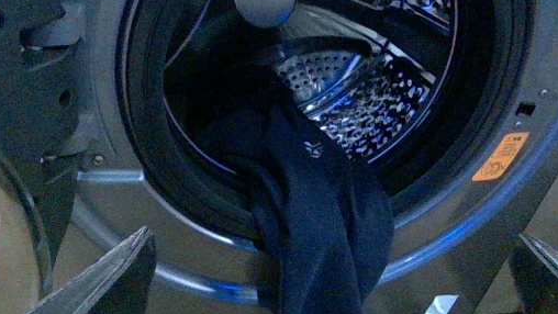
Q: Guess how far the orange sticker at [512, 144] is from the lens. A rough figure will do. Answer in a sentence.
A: The image puts the orange sticker at [512, 144] at a depth of 45 centimetres.
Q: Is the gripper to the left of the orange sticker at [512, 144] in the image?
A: Yep
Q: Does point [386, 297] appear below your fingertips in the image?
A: Yep.
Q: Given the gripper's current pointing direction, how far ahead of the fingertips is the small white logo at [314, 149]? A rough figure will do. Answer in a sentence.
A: Depth-wise, along the approach, the small white logo at [314, 149] lies in front of the fingers by 39 centimetres.
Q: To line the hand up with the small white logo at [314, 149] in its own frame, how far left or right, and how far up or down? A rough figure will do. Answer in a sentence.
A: The alignment correction needed for the small white logo at [314, 149] in gripper coordinates is 2 centimetres right and 18 centimetres down.
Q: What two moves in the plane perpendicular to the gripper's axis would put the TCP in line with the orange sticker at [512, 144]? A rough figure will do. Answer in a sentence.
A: The in-plane displacement from the gripper axis to the orange sticker at [512, 144] amounts to 22 centimetres right and 14 centimetres down.
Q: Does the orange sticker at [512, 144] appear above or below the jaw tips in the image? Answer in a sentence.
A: In the image, the orange sticker at [512, 144] is above the jaw tips.
